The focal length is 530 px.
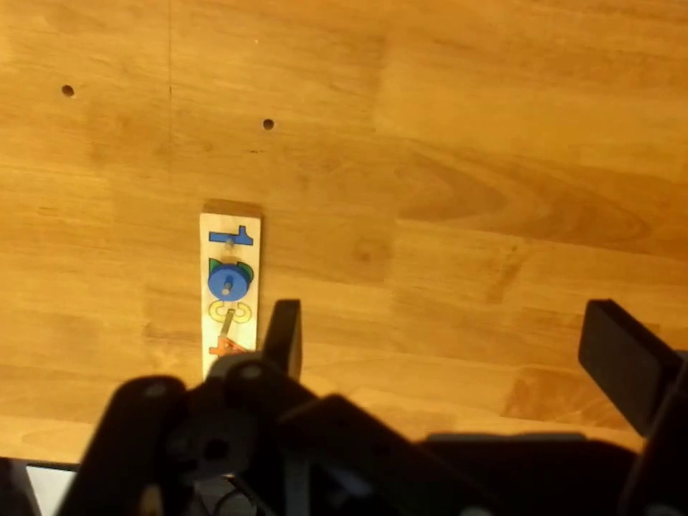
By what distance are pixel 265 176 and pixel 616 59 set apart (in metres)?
0.30

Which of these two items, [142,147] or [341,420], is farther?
[142,147]

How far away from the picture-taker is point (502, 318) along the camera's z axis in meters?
0.53

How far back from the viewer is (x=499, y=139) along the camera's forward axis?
43.9 centimetres

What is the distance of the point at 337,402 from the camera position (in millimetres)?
95

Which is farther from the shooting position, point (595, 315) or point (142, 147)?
point (142, 147)

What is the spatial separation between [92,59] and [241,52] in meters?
0.12

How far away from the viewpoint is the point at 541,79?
0.42m

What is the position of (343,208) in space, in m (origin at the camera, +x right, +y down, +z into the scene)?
(0.000, -0.045, 0.470)

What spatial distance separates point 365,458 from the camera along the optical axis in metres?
0.08

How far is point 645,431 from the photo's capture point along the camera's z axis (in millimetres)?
129

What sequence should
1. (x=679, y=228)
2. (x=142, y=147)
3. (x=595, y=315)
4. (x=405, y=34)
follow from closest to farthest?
(x=595, y=315) → (x=405, y=34) → (x=142, y=147) → (x=679, y=228)

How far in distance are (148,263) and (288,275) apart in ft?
0.43

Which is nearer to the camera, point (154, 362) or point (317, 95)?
point (317, 95)

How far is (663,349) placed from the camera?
0.13 m

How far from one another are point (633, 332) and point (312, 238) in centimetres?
36.6

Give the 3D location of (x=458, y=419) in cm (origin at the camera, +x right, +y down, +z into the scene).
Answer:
(12.9, 18.3, 59.3)

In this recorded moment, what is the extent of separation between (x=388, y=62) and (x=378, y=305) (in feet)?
0.75

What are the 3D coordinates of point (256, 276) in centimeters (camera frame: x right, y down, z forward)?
(-8.1, 1.7, 49.3)

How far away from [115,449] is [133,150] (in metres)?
0.40

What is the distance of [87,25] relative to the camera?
40.0 cm

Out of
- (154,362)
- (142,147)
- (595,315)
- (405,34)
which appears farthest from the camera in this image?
(154,362)

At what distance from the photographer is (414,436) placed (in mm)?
606
